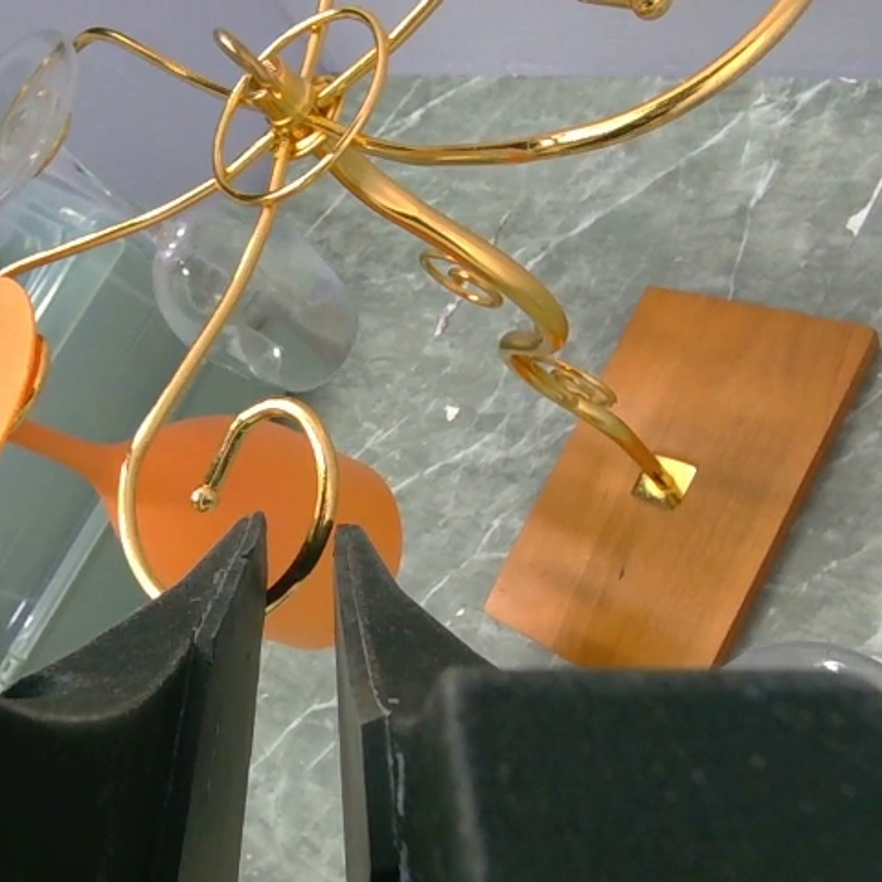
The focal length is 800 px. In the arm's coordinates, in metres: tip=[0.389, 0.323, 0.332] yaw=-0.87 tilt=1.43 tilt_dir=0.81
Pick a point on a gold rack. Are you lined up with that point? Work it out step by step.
Gold rack: pixel (296, 96)
Going straight down, the gripper lands at: (736, 748)
Offset right in the image: about 0.001 m
Offset up in the image: about 0.119 m
Image right, in the arm's axes = (cos(yaw), sin(yaw)) = (cos(-0.87), sin(-0.87)) = (0.645, -0.764)
Image up, in the arm's axes = (-sin(yaw), cos(yaw)) = (0.764, 0.645)
Move = offset right * image right + offset up * image up = 0.001 * (0.645, -0.764) + 0.119 * (0.764, 0.645) = (0.092, 0.076) m
Goal = tip + move = (0.389, 0.323) + (0.092, 0.076) = (0.481, 0.399) m
Length of the move = sqrt(0.092^2 + 0.076^2) = 0.119 m
Lined up (within 0.02 m)? 0.119 >= 0.02, so no
